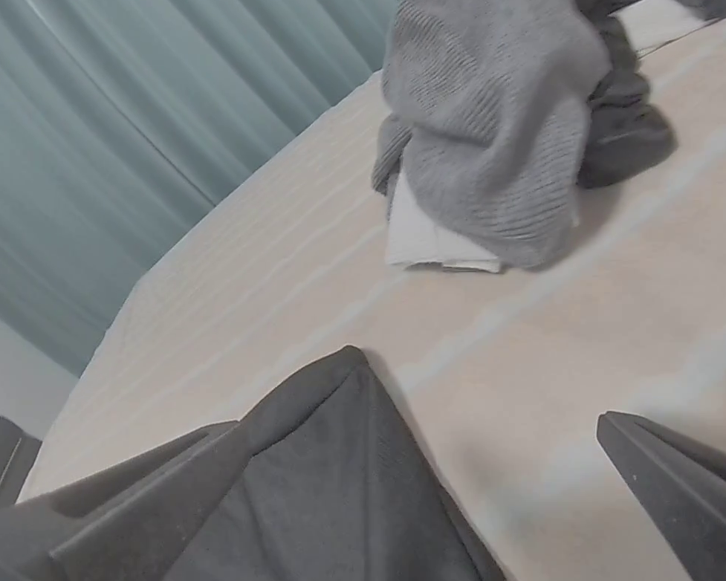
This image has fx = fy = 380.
Q1. ok so the spot at pixel column 200, row 254 and the spot at pixel column 328, row 501, which one is further away from the camera in this shot
Answer in a sentence.
A1. That would be the spot at pixel column 200, row 254.

Q2. Guess how far the spot at pixel column 160, row 263 is from the lens. Use cm. Answer in a sentence.
A2. It's roughly 121.9 cm from the lens.

Q3. Work out how far the spot at pixel column 281, row 420 is from the camera's viewpoint. Use cm. Answer in a sentence.
A3. That's 18.8 cm.

Q4. What's the z-distance of the spot at pixel column 278, row 28 from the camera in cm? Tell me briefly.
A4. About 109.2 cm from the camera.

